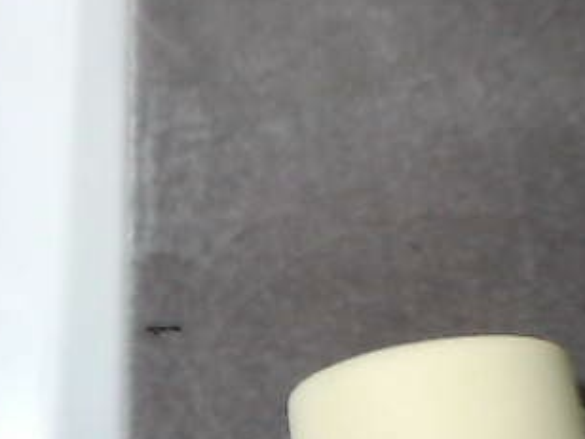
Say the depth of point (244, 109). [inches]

Approx. 9.3 in.

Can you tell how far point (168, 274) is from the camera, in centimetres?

Approx. 21.6 cm.

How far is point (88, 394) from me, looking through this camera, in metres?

Approx. 0.204 m.

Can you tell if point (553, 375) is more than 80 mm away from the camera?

Yes.

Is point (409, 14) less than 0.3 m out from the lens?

Yes.

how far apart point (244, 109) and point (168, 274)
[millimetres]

Approx. 51 mm.

